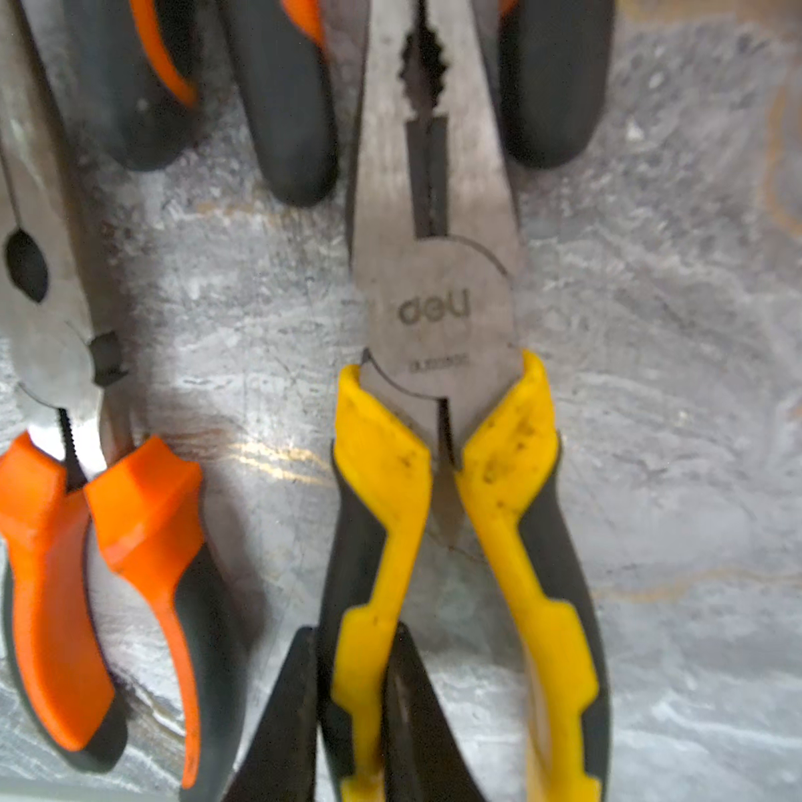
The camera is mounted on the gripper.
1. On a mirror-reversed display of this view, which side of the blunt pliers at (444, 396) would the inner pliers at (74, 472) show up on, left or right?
right
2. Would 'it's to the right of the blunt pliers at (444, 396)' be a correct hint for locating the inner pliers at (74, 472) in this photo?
no
